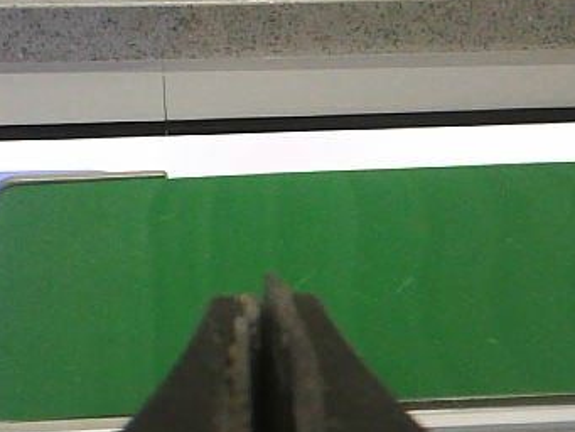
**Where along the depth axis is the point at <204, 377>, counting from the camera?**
roughly 8.8 centimeters

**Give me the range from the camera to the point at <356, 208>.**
roughly 36.7 centimeters

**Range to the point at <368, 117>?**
roughly 60.0 centimeters

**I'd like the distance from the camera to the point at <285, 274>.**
roughly 32.7 centimeters

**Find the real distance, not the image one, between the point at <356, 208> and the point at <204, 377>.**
roughly 28.2 centimeters

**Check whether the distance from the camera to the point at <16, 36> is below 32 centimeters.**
nope

